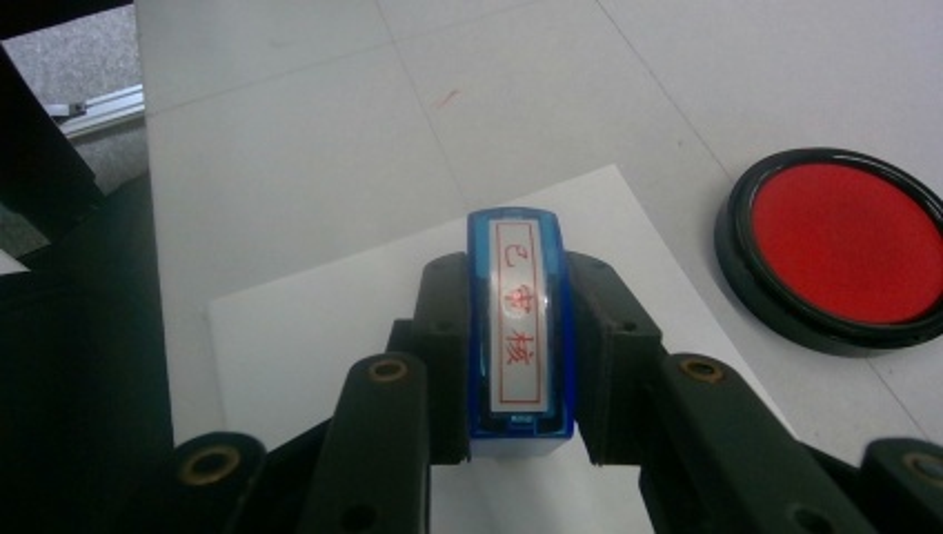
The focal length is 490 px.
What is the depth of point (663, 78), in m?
0.19
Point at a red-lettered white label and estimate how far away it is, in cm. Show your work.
Location: (514, 290)
Edges: (519, 221), (519, 410)
Apparent span = 410 − 221 = 189 px
True span ≈ 3.4 cm
Depth = focal length × true span / apparent span = 490 × 3.4 / 189 = 8.8 cm
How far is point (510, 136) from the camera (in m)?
0.18
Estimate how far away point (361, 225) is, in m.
0.17
